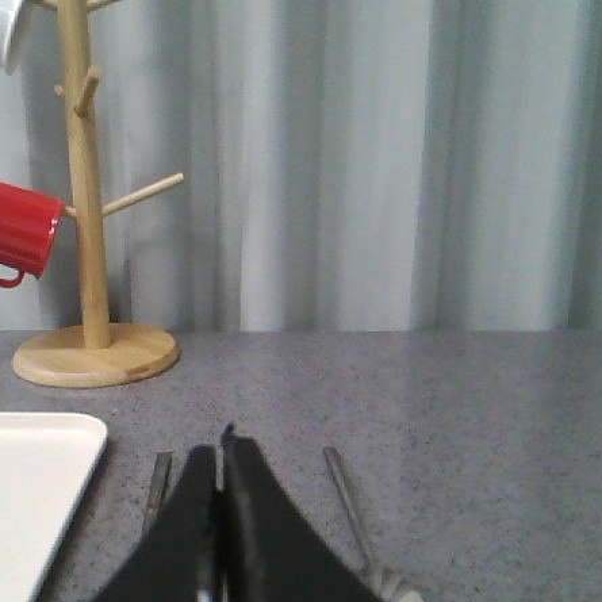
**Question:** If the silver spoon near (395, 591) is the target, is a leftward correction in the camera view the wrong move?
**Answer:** yes

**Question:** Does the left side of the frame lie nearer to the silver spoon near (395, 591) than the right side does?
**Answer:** no

